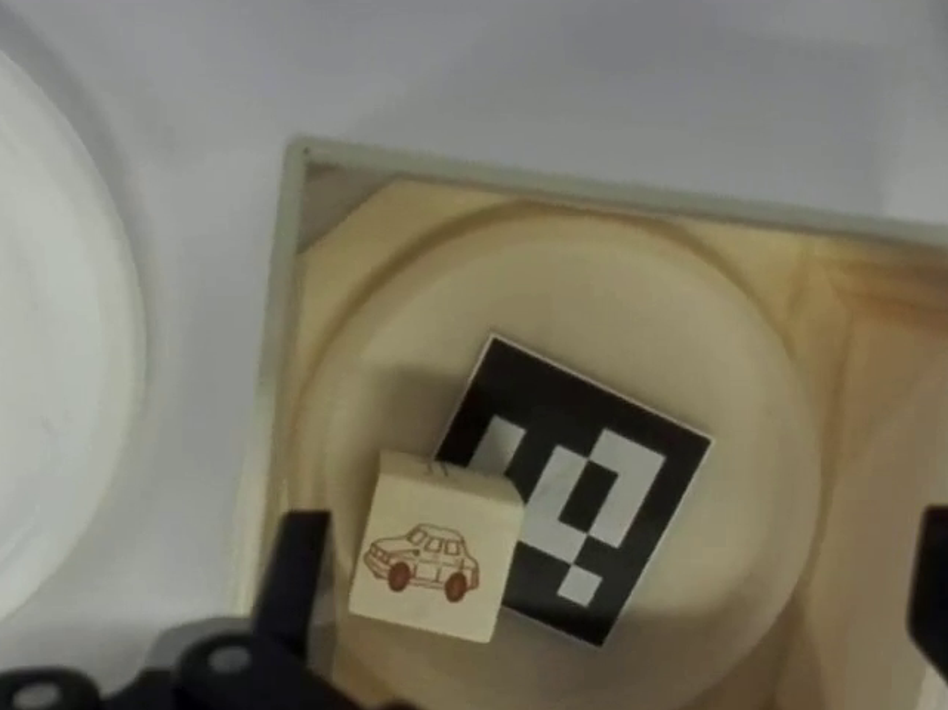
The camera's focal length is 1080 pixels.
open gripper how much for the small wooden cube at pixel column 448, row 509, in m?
0.029 meters
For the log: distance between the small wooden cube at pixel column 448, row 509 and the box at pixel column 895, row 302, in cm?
9.4 centimeters
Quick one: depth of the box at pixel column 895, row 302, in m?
0.207 meters
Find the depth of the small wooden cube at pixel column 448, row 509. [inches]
8.2 inches
